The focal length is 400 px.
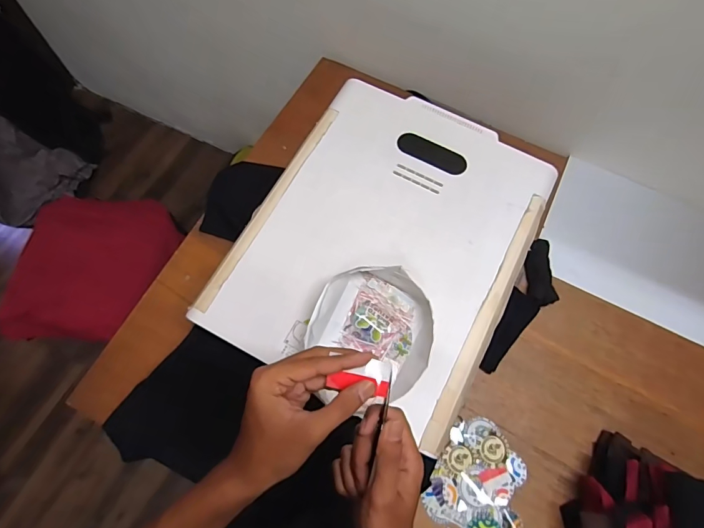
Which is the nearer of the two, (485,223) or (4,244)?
(485,223)

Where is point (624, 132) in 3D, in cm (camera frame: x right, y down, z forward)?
(71.2, -34.5, 105.4)

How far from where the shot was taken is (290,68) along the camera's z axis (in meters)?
1.90

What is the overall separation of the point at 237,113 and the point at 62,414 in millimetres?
1377

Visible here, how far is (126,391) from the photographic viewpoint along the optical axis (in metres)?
0.68

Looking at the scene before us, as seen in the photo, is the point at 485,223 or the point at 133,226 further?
the point at 133,226

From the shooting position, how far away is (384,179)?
25.98 inches

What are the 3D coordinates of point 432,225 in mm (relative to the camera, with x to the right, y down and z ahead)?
(127, -60, 633)

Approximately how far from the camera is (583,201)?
0.91 metres

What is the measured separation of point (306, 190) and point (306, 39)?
5.013 feet

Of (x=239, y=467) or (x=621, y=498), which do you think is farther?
(x=621, y=498)

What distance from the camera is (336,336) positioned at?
1.830ft

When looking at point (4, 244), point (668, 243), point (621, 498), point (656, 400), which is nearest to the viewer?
point (621, 498)

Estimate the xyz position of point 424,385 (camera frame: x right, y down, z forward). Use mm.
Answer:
(99, 167, 556)

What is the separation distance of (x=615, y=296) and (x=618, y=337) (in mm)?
164

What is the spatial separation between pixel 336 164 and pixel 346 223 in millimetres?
105

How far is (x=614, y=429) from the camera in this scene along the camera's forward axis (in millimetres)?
688

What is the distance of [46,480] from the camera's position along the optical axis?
4.411 ft

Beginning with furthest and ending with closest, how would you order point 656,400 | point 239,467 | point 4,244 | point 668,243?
point 4,244
point 668,243
point 656,400
point 239,467

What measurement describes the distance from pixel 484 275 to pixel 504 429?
11.24 inches

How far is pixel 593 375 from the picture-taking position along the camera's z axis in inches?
28.49

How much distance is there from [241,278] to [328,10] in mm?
1670

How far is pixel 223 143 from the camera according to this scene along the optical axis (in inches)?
72.27
